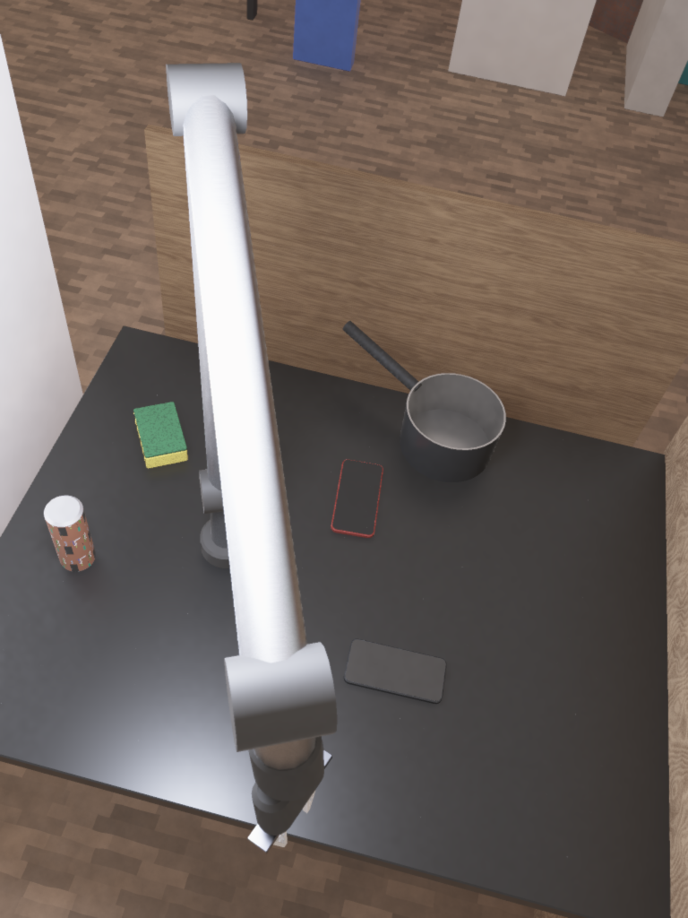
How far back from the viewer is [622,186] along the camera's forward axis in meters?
3.19

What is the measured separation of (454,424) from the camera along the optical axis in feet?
4.94

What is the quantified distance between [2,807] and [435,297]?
1.33 meters

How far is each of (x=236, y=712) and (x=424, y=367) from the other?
1.31 meters

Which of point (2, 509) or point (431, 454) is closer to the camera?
point (431, 454)

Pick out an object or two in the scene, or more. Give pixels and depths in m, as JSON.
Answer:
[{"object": "can", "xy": [70, 532], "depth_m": 1.172}]

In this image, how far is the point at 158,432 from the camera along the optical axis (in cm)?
139.1

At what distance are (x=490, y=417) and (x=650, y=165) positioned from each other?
92.22 inches

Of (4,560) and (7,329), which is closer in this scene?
(4,560)

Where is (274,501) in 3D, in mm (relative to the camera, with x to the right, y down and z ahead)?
(-51, 31, 613)

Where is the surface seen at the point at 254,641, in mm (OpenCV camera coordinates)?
(-61, 125, 571)

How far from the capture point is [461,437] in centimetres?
148.8

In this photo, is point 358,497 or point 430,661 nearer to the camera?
point 430,661

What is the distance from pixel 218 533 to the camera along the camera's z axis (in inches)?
48.87

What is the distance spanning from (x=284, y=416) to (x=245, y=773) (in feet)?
2.04

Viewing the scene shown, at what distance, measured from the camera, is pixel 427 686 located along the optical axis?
1195mm

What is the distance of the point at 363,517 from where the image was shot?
1.36 m

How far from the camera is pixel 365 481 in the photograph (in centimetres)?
140.3
